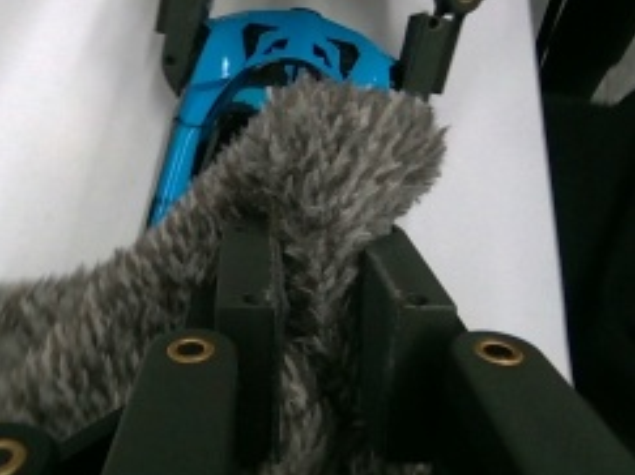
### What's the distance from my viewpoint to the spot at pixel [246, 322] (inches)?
3.0 in.

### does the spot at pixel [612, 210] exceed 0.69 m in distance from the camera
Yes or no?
No.

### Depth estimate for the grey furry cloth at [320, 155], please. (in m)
0.095 m.

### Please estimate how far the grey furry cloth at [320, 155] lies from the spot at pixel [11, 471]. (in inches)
2.5 in.

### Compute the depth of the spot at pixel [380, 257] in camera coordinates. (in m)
0.090 m.

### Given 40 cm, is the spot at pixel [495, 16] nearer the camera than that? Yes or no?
Yes.

